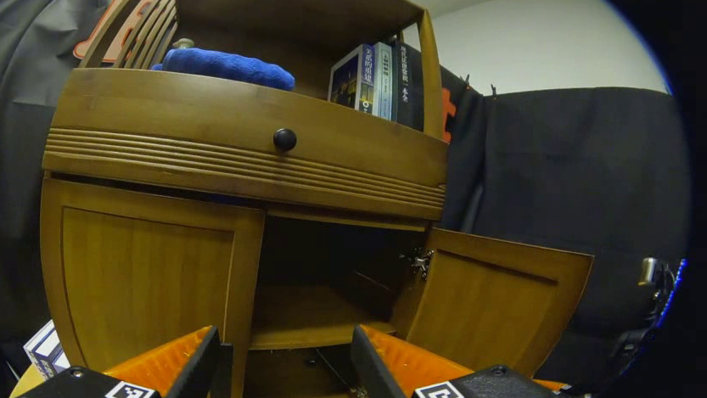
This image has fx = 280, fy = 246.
**The wooden shoe cabinet near [246, 141] is how far from pixel [405, 109]?**
348 millimeters

**How far away from the viewer does the wooden shoe cabinet near [246, 141] sit?**
254 millimeters

**Guess how far the shelves near [311, 315] is from the lens.**
427 millimeters

**Find the distance between the black knob near [285, 139] and the camera.**
267 millimeters

**Is pixel [311, 141] less than 120 millimeters out from the lens? Return a boolean.**
False

**In terms of distance to the camera, which is greater: the blue towel near [225, 67] or pixel [322, 364]?**
Pixel [322, 364]

**How far back is pixel [483, 62] relative to pixel [345, 80], as seen by the camera?**
565 millimeters

**Which object has the greater depth, pixel [189, 154] or pixel [405, 109]?**
Pixel [405, 109]

